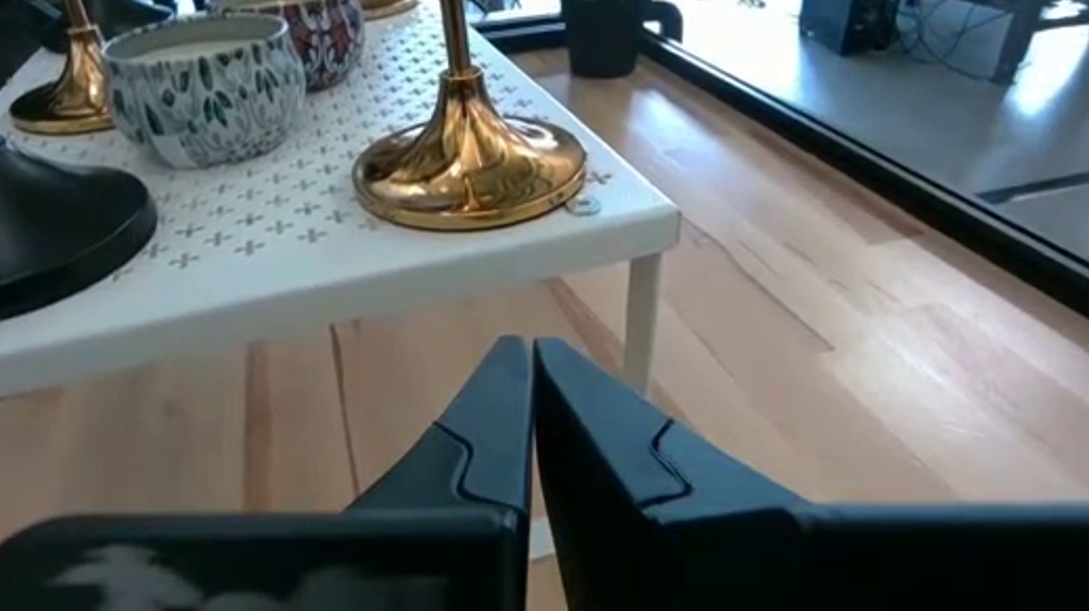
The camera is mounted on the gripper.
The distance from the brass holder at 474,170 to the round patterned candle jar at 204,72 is 8.6 centimetres.
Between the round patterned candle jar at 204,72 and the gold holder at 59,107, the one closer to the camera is the round patterned candle jar.
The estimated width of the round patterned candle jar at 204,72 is 5.7 centimetres.
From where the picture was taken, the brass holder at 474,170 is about 17.4 centimetres away.
